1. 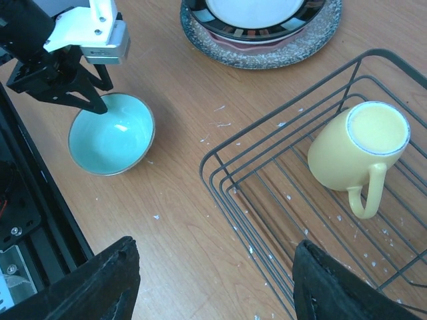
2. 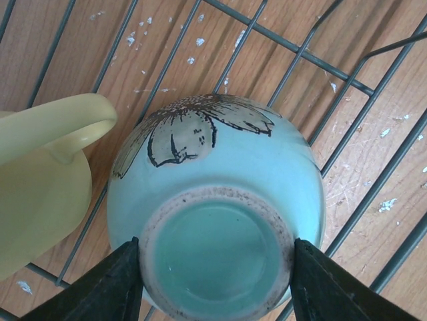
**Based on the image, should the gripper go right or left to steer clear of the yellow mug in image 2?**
Right

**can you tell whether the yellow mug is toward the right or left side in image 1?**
Right

